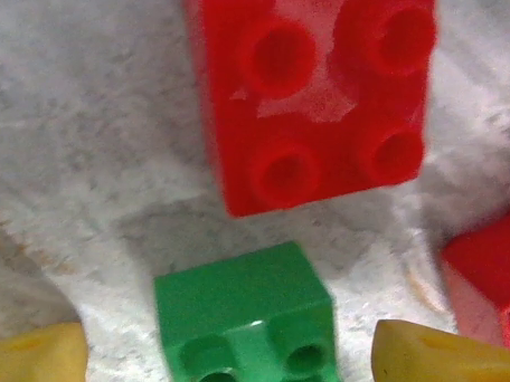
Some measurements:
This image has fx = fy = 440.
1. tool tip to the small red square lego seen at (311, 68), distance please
roughly 0.063 meters
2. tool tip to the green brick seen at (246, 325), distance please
roughly 0.019 meters
